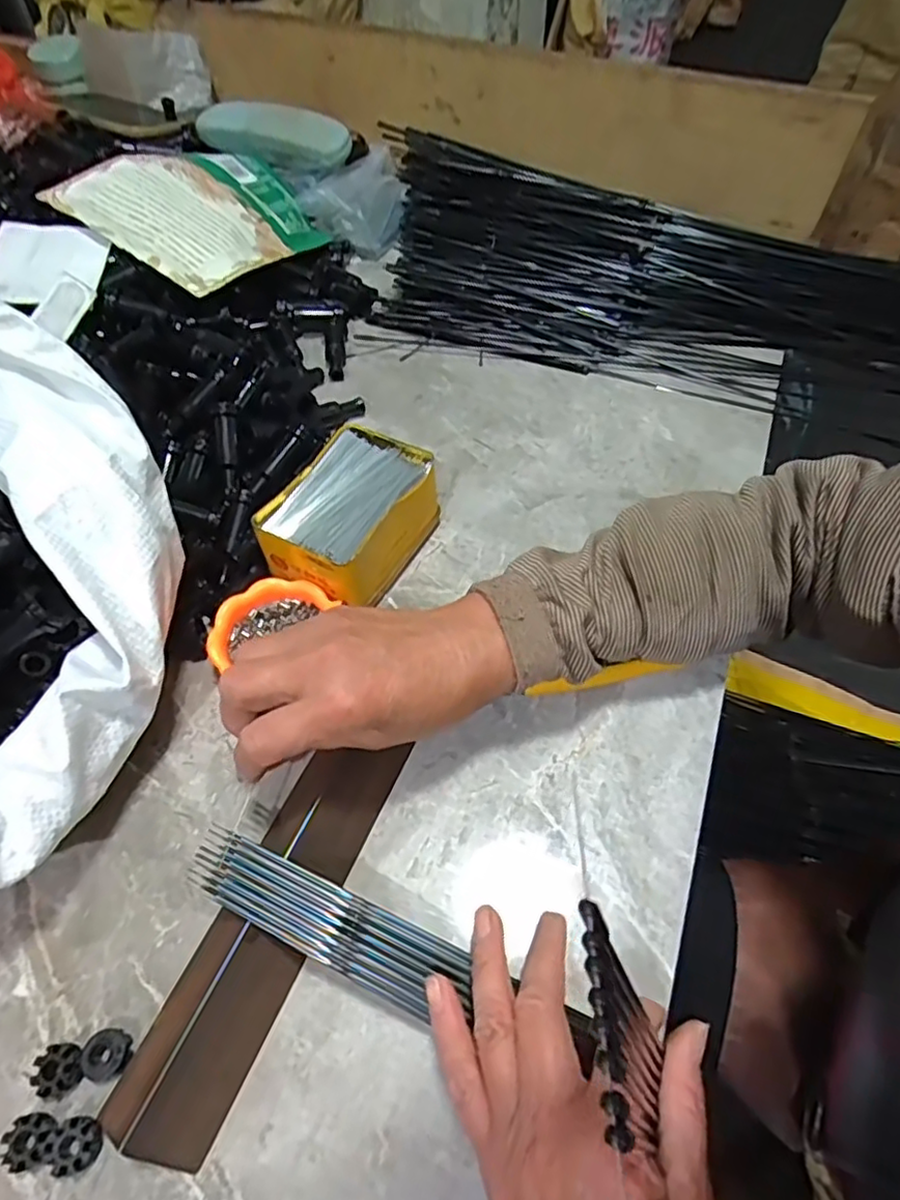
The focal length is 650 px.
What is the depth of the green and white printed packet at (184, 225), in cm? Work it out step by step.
Endpoints: (40, 194), (329, 241)
Actual size ≈ 26.4 cm
Size in pixels = √((329 - 40)² + (241 - 194)²) = 293 px
Distance from the camera = focal length · actual size / size in pixels = 650 · 26.4 / 293 = 58.6 cm
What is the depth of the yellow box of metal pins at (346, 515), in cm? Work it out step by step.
Endpoints: (406, 442), (288, 579)
Actual size ≈ 12.0 cm
Size in pixels = √((406 - 288)² + (579 - 442)²) = 181 px
Distance from the camera = focal length · actual size / size in pixels = 650 · 12.0 / 181 = 43.1 cm
